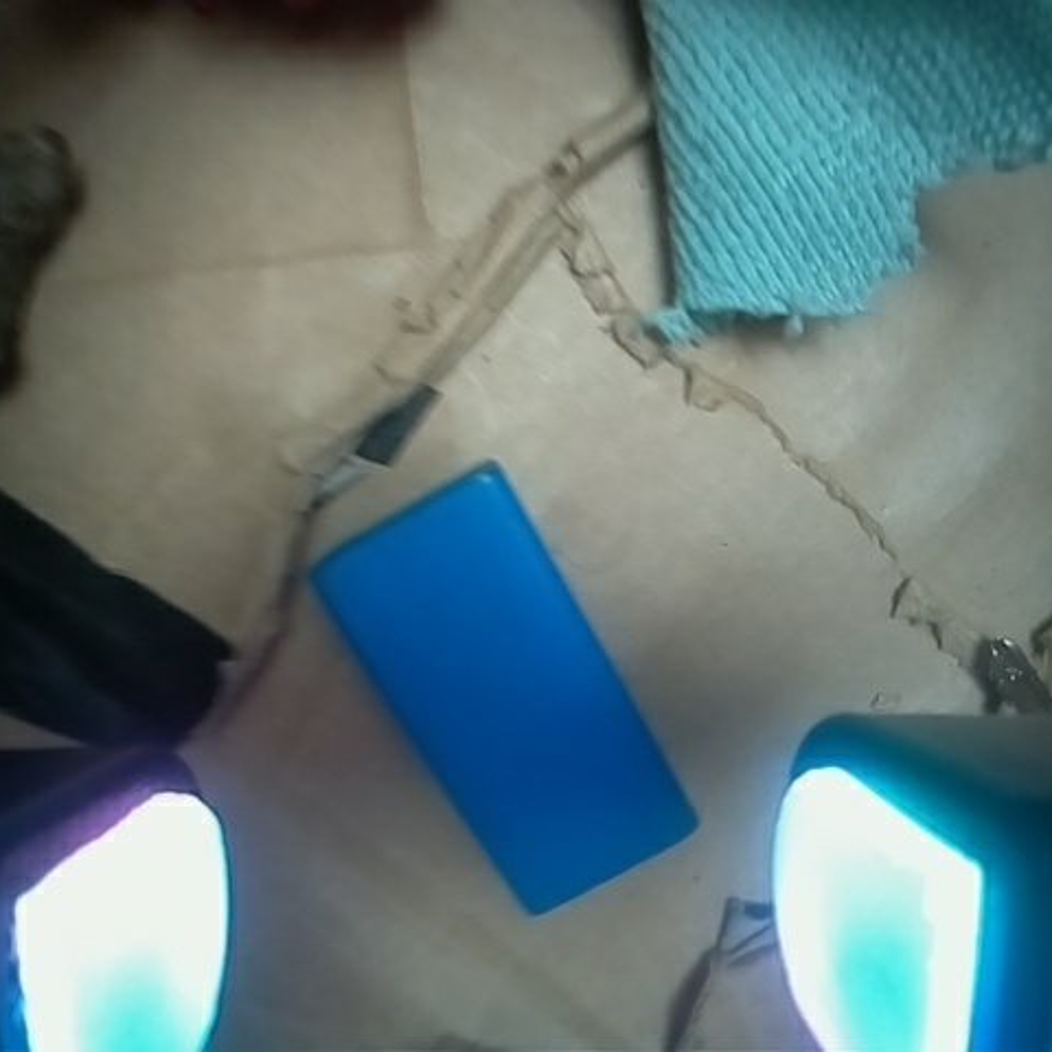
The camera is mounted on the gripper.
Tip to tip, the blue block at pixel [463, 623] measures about 6.1 cm.
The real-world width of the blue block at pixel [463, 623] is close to 2.9 cm.
